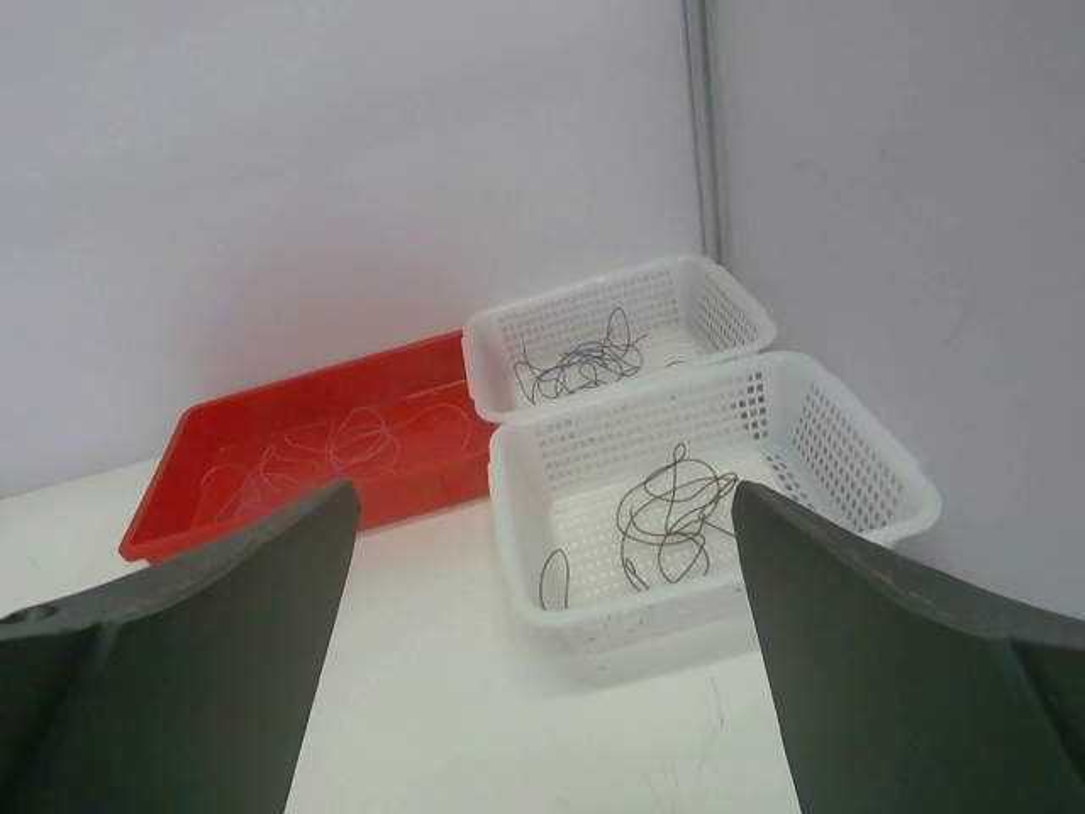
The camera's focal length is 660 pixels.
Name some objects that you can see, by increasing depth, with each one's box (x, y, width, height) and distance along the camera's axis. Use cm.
1. black cable: [615, 443, 124, 149]; 71.0 cm
2. white plastic basket: [490, 353, 451, 298]; 73.1 cm
3. red plastic bin: [120, 332, 373, 231]; 92.6 cm
4. black cable: [514, 307, 132, 98]; 93.3 cm
5. white plastic basket: [463, 256, 313, 166]; 95.1 cm

